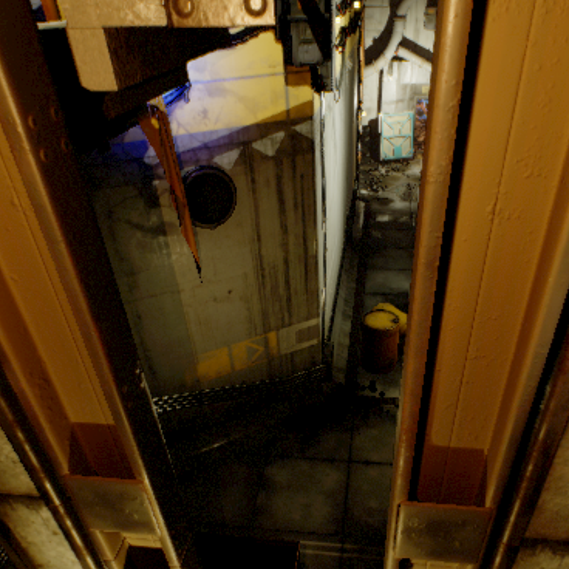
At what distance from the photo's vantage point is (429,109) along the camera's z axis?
1605 millimetres

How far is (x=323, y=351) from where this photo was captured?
938 cm

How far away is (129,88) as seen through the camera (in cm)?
335

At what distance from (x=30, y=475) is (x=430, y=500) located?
2.16 meters

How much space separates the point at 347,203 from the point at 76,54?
43.3 feet

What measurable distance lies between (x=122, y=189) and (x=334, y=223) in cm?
557

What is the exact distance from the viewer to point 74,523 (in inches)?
114

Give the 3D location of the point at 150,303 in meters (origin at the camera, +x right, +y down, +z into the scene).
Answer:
(-1.92, 0.33, 7.39)

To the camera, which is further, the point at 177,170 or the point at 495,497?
the point at 177,170

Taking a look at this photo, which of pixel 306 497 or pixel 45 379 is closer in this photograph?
pixel 45 379

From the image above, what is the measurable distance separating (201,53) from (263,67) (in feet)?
11.4

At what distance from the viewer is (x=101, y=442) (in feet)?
8.71

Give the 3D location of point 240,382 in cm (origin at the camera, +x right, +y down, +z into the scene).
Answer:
(-77, 178, 871)

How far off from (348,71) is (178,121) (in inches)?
335

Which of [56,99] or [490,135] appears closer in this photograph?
[490,135]

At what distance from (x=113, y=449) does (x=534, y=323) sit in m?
2.19

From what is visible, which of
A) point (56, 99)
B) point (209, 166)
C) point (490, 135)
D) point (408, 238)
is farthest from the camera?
point (408, 238)

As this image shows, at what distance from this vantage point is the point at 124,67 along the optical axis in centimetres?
251

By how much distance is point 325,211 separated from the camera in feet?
29.0

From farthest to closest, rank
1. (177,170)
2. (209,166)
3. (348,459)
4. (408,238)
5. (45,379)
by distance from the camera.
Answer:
(408,238), (348,459), (209,166), (177,170), (45,379)

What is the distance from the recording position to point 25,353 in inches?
90.0

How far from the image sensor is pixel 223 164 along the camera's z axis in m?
7.04

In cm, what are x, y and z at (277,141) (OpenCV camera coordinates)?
(-7, -192, 724)
